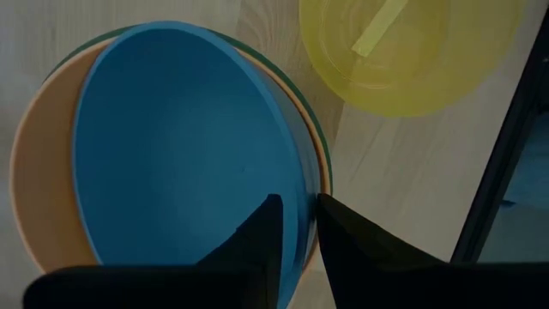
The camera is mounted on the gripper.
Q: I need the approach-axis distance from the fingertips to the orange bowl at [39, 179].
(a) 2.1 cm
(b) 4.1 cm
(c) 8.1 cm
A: (b) 4.1 cm
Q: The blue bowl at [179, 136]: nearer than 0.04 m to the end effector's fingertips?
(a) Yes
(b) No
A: (b) No
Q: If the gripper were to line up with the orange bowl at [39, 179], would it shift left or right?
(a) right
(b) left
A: (b) left
